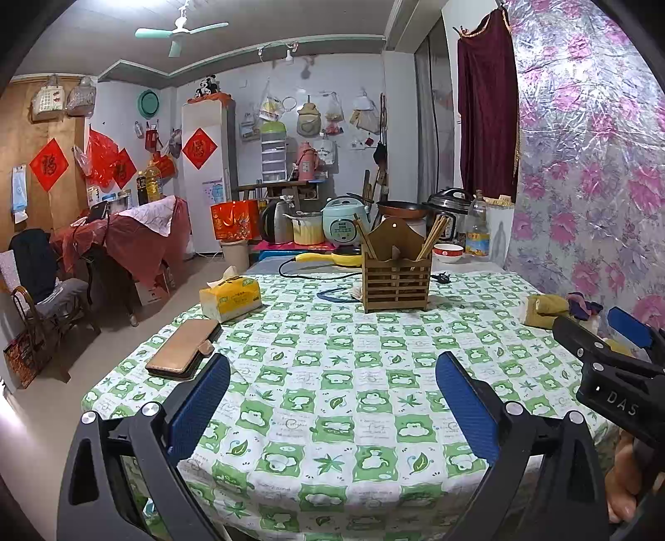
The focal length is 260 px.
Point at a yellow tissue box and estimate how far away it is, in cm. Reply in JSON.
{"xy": [230, 297], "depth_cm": 50.2}
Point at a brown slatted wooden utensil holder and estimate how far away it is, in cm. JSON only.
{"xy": [396, 276], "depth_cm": 52.3}
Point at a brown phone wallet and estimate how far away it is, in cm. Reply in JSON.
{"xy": [184, 348], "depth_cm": 36.5}
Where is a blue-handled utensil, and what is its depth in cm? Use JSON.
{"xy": [334, 294], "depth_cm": 63.9}
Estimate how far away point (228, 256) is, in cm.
211.1
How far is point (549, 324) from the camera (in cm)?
39.8
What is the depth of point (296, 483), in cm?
18.6
